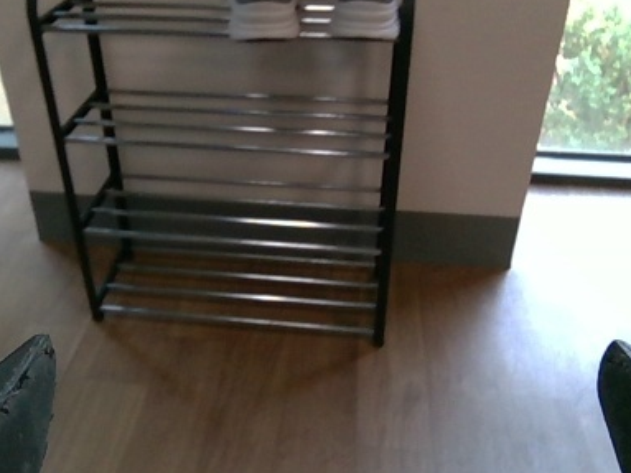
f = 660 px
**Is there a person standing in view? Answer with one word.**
No

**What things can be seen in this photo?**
There is a metal rack with a pair of shoes on it, a wall, a wooden-looking floor, windows with greenery outside, and two dark gripper fingers.

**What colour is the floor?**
The floor is brown.

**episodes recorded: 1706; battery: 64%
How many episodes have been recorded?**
1706 episodes have been recorded.

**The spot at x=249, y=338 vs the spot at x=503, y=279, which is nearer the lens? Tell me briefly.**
The spot at x=249, y=338 is closest.

